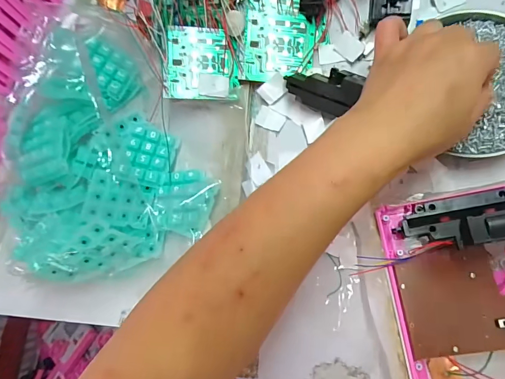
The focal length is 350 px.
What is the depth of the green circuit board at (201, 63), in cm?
34.5
